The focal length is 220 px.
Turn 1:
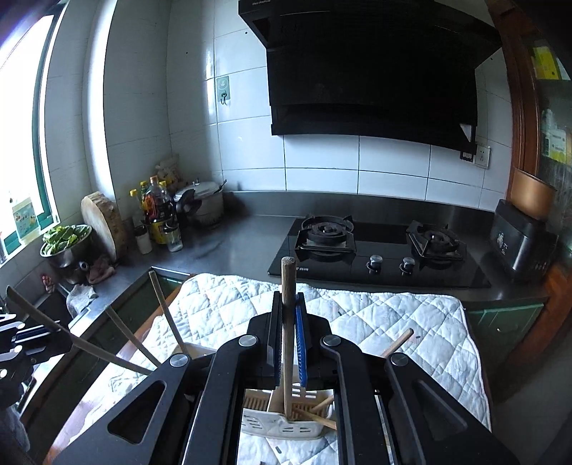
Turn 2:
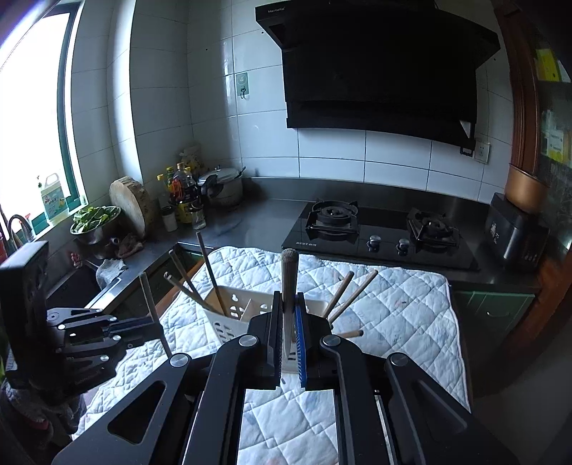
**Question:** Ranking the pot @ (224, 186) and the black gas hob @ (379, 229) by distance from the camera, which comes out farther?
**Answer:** The pot.

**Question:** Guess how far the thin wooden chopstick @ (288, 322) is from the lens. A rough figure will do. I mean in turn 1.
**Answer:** 114 mm.

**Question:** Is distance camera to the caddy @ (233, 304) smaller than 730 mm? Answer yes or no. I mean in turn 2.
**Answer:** Yes.

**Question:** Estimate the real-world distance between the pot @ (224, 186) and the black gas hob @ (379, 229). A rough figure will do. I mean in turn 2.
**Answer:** 739 mm.

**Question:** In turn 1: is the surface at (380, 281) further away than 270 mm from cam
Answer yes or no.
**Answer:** Yes.

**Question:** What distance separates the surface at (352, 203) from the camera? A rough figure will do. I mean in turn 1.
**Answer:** 933 mm.

